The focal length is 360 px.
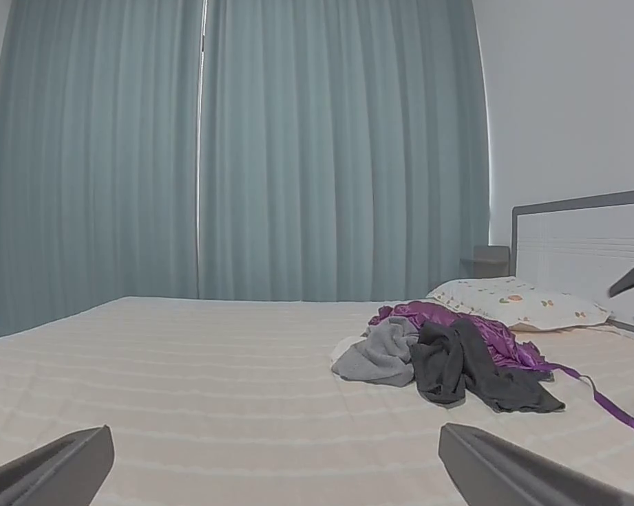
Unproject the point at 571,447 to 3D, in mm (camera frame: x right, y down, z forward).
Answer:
(380, 279, 424)

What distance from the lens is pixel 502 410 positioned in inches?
22.12

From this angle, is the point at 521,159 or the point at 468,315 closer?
the point at 468,315

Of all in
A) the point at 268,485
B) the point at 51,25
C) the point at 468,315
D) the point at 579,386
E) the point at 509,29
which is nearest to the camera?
the point at 268,485

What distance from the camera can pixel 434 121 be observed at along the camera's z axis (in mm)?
1982

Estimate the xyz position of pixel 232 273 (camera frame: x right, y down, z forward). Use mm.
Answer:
(-476, 114, 1970)

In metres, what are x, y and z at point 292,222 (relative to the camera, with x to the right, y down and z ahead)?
(-0.132, -0.170, 1.969)

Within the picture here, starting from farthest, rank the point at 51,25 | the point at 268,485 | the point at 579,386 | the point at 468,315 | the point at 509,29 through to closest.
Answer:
the point at 51,25, the point at 509,29, the point at 468,315, the point at 579,386, the point at 268,485

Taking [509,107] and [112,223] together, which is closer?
[509,107]

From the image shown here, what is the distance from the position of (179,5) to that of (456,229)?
2.193 metres

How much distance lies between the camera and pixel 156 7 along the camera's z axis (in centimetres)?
187.8

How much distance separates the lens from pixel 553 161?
1.400m

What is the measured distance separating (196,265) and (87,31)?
1786mm

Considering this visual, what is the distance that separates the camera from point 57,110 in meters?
1.882

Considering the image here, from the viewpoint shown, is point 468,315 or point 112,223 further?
point 112,223

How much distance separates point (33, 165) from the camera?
1.892m

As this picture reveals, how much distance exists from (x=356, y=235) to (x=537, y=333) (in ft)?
3.690

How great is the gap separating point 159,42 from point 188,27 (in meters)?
0.207

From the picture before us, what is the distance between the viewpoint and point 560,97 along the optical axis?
4.255 feet

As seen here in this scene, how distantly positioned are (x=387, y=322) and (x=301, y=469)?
41.4cm

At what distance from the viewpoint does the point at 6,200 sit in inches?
74.51

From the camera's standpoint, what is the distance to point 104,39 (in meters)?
1.874

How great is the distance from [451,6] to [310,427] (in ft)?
8.078
